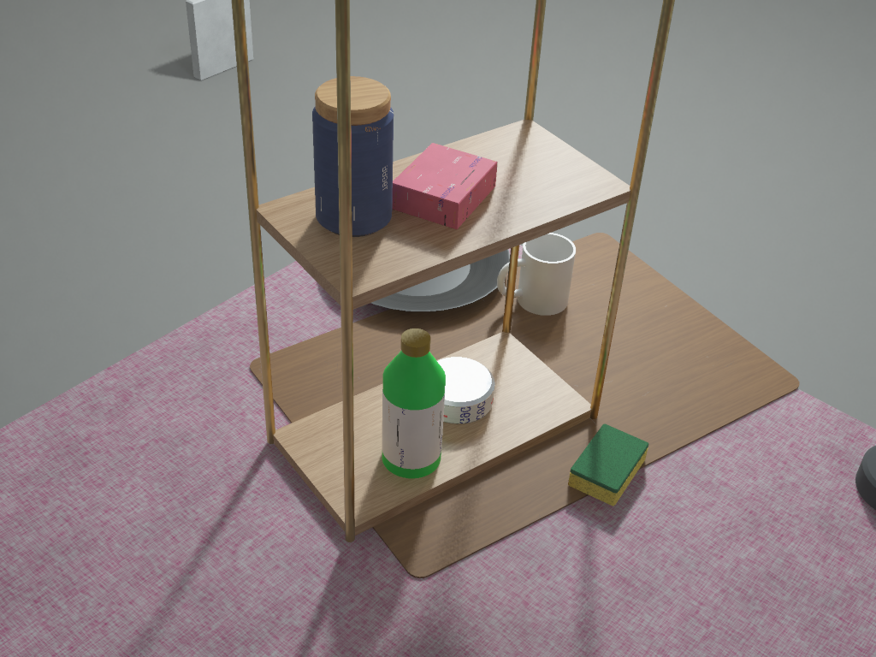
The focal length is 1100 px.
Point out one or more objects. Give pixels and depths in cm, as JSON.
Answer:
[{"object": "mug", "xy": [543, 277], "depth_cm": 140.2}, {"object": "box", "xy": [444, 186], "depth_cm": 103.1}]

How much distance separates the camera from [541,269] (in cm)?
139.5

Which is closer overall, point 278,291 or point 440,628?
point 440,628

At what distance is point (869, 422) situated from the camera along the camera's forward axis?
226.2 centimetres

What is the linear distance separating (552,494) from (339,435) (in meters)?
0.25

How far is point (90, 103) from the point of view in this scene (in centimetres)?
316.1

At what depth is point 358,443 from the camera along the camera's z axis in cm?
122.6

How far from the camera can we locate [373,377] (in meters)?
1.33

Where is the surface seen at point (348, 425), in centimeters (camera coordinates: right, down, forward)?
(-8.4, 9.1, 102.8)

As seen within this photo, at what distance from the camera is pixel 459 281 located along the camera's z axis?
58.43 inches

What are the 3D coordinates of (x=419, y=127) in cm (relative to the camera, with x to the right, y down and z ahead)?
(-5.2, -57.2, 312.9)

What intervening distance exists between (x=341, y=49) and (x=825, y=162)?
2572 mm

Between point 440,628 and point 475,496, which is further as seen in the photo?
point 475,496

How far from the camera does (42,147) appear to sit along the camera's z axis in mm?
2961

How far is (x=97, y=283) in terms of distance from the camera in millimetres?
2512

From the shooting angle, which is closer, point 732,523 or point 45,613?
point 45,613

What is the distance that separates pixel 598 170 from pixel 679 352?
363 mm

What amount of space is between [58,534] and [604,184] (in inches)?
26.11
